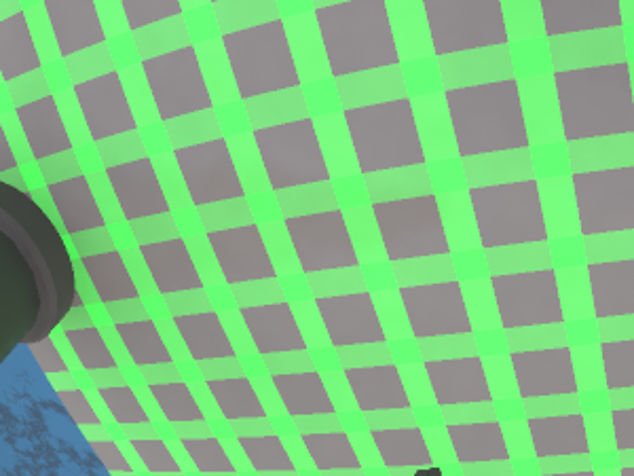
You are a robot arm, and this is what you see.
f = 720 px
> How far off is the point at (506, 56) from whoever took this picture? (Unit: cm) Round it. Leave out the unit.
24
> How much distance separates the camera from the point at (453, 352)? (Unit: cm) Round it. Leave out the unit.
32
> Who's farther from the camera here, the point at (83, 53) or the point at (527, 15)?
point at (83, 53)
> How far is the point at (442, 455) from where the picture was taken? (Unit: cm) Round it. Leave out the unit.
35
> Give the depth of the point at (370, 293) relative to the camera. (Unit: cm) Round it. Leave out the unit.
31
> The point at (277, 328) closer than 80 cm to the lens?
Yep.
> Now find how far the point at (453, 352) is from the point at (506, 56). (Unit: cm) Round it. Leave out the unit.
14
